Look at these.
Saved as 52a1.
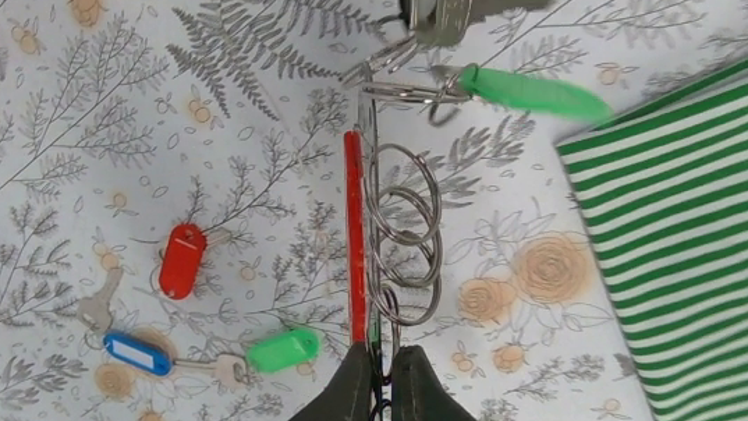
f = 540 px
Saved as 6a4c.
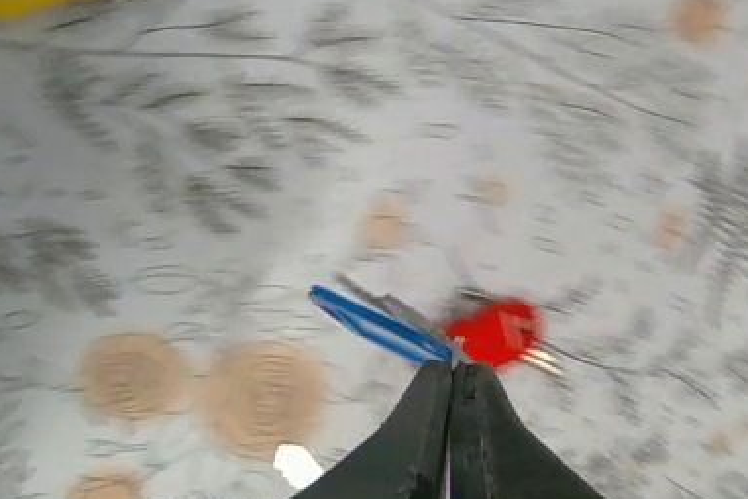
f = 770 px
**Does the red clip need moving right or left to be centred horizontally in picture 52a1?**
right

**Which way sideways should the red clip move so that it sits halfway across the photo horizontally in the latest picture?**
left

